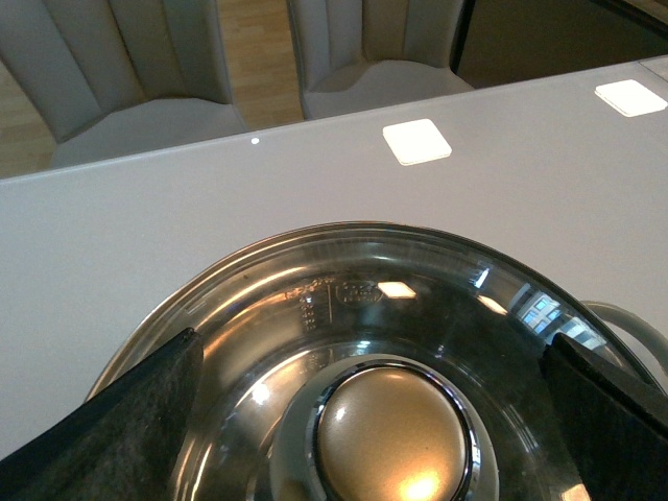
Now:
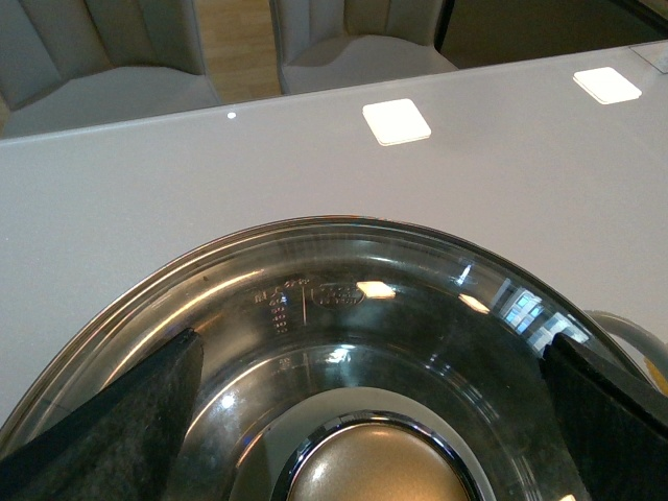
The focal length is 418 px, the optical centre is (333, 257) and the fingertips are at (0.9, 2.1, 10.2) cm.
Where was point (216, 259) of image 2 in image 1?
[245, 264]
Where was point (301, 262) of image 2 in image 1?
[325, 264]
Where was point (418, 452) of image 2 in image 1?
[428, 396]
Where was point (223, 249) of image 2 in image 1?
[252, 255]
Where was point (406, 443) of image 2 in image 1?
[419, 386]
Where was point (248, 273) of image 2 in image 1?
[275, 276]
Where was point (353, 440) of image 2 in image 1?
[370, 383]
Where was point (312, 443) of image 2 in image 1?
[334, 386]
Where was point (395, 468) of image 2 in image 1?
[408, 411]
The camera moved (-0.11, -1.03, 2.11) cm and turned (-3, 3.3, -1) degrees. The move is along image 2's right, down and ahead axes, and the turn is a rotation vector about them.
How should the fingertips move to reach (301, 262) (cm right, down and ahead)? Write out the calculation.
In image 1: (325, 264)
Lens distortion: small
With the camera's turn undone = (325, 264) rotated by (3, -3.3, 1) degrees = (301, 242)
Shift in y = 242 − 262 = -20 px
Pixels from centre = 242 − 257 = -15 px
Depth = (focal length × move down − pixels from centre × move ahead) ÷ shift = (418 × (-1.03) − (-15) × 2.11) ÷ (-20) = (-430.54 − (-31.65)) ÷ (-20) = -398.89 ÷ (-20) = 19.9 cm
Right of the camera = (x − centre x) × depth ÷ focal length = (301 − 333) × 19.9 ÷ 418 = -1.5 cm
Down from the camera = (y − centre y) × depth ÷ focal length = (262 − 257) × 19.9 ÷ 418 = 0.2 cm
From the fingertips = (right, down, depth) − fingertips = (-1.5, 0.2, 19.9) − (0.9, 2.1, 10.2) = (-2.4, -1.9, 9.7) cm
Between the fingers? no
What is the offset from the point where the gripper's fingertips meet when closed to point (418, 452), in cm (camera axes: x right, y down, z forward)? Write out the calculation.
In image 1: (428, 396)
Lens distortion: small
With the camera's turn undone = (428, 396) rotated by (3, -3.3, 1) degrees = (400, 372)
Shift in y = 372 − 452 = -80 px
Pixels from centre = 372 − 257 = 115 px
Depth = (focal length × move down − pixels from centre × move ahead) ÷ shift = (418 × (-1.03) − 115 × 2.11) ÷ (-80) = (-430.54 − 242.65) ÷ (-80) = -673.19 ÷ (-80) = 8.4 cm
Right of the camera = (x − centre x) × depth ÷ focal length = (418 − 333) × 8.4 ÷ 418 = 1.7 cm
Down from the camera = (y − centre y) × depth ÷ focal length = (452 − 257) × 8.4 ÷ 418 = 3.9 cm
From the fingertips = (right, down, depth) − fingertips = (1.7, 3.9, 8.4) − (0.9, 2.1, 10.2) = (0.8, 1.8, -1.8) cm
Between the fingers? yes
